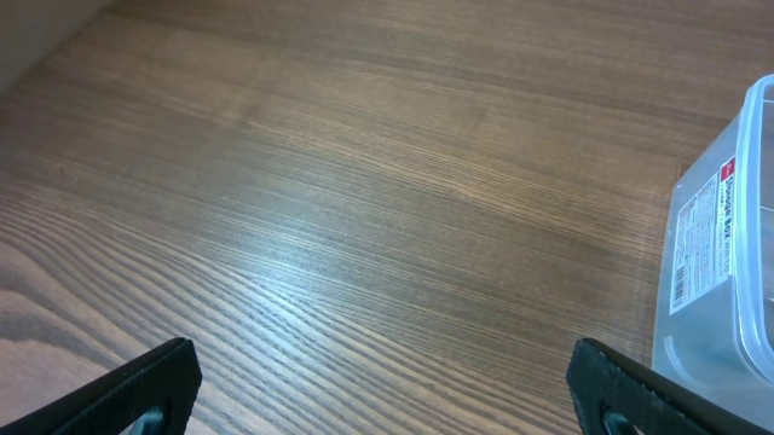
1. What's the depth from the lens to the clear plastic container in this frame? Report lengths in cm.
18.2
